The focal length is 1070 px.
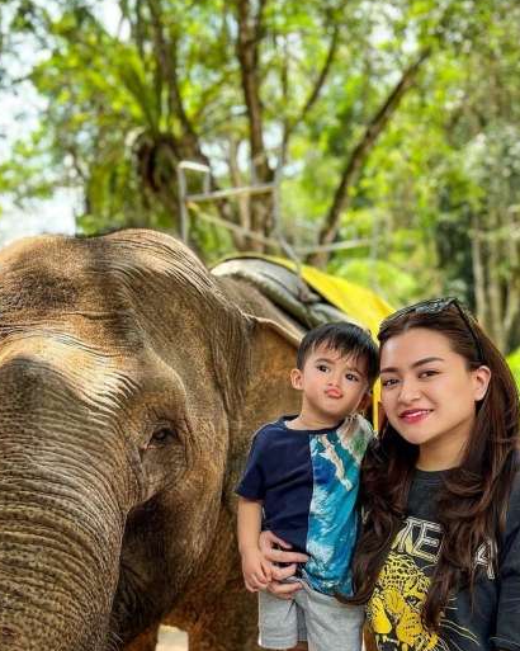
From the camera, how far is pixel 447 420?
2101 mm

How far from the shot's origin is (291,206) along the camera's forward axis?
26.7m

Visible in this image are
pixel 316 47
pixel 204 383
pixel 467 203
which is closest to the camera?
pixel 204 383

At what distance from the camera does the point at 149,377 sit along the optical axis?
2.43m

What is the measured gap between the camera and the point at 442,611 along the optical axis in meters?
1.98

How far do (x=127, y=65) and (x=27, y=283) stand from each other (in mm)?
10152

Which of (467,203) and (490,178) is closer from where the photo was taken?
(490,178)

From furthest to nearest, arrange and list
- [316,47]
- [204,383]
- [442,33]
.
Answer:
[316,47] > [442,33] > [204,383]

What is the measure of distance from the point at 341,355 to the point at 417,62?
950 cm

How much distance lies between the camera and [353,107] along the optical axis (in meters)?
18.0

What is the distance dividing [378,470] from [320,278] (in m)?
2.30

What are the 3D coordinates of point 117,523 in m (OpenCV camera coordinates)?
(-0.29, 0.40, 2.15)

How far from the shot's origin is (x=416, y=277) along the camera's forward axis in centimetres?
2412

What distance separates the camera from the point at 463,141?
18384mm

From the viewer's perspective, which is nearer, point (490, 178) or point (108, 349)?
point (108, 349)

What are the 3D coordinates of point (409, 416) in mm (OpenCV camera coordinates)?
(294, 180, 2113)

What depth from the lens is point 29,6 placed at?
1074cm

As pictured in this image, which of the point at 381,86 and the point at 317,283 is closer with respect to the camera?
the point at 317,283

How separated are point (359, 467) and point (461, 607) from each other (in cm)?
43

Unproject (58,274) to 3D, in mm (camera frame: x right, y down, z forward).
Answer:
(-477, -120, 2558)

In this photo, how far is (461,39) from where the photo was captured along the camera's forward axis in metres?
10.5

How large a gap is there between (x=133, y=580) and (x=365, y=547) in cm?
69

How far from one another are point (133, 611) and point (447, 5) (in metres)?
8.64
